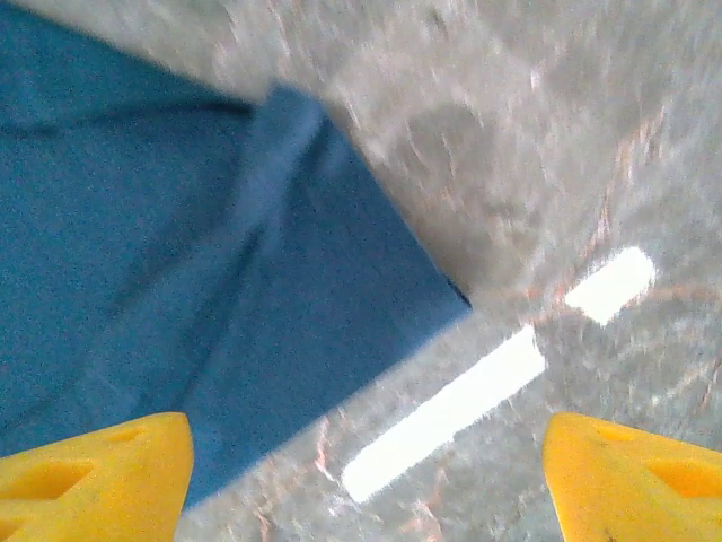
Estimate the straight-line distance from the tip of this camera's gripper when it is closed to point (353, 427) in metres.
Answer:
0.109

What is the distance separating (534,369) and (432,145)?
96mm

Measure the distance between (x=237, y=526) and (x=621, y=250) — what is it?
8.69 inches

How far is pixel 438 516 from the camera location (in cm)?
20.1

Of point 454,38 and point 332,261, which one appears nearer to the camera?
point 454,38

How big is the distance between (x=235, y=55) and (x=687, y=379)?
0.208 m

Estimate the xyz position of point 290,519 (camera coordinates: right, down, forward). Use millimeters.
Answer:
(-37, 125, 217)

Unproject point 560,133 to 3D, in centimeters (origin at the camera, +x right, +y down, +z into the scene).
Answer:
(6.6, -4.6, 15.0)

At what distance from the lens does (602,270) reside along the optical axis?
0.159 meters

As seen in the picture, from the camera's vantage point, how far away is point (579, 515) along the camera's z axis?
80 mm

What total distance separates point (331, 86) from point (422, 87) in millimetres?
33

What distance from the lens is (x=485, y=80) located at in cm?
14.9

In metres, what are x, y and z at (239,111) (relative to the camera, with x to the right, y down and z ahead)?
(-0.048, -0.060, 0.168)

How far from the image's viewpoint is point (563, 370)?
0.563 ft

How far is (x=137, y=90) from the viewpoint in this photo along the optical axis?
172 mm

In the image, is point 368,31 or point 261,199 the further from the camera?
point 261,199

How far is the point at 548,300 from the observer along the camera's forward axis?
0.165 metres

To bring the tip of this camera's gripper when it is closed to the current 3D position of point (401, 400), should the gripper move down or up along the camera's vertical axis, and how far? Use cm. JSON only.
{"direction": "down", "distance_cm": 2.1}

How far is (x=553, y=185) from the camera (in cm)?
15.4

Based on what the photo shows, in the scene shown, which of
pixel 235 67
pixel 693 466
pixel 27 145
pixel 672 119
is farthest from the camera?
pixel 27 145

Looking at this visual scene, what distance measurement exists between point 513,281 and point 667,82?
81 millimetres

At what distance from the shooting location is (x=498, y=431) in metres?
0.184

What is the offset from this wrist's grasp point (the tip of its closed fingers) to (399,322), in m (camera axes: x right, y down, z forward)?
(0.013, -0.013, 0.084)

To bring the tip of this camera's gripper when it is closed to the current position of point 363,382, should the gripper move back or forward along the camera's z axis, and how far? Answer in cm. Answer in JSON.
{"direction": "forward", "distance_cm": 9.4}

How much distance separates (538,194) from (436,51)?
61mm

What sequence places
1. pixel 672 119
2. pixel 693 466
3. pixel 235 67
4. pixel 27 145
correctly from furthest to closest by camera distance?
pixel 27 145 > pixel 235 67 > pixel 672 119 > pixel 693 466

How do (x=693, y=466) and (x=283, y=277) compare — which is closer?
(x=693, y=466)
